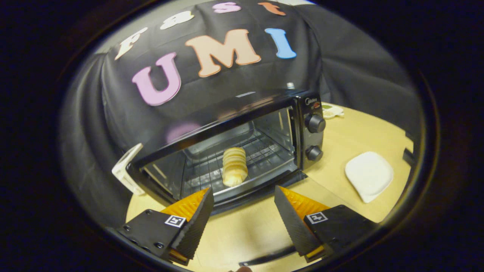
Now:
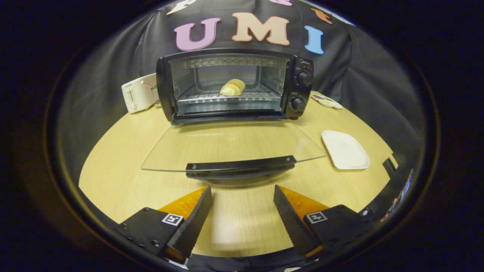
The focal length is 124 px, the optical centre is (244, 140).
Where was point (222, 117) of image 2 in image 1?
[240, 202]
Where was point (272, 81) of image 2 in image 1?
[274, 133]
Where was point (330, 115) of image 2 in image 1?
[339, 130]
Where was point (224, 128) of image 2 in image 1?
[246, 208]
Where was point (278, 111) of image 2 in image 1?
[295, 170]
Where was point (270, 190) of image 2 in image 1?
hidden
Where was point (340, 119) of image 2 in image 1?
[350, 132]
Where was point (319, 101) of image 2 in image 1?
hidden
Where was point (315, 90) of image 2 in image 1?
hidden
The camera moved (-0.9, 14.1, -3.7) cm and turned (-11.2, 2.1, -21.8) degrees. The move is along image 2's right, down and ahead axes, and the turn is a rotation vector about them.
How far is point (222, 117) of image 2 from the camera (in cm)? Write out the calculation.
Match in image 1: (240, 202)
Lens distortion: too large to triangulate
Depth by eye: about 26.7 cm
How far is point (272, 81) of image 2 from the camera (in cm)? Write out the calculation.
Match in image 1: (274, 133)
Lens distortion: too large to triangulate
Depth by eye: about 30.5 cm
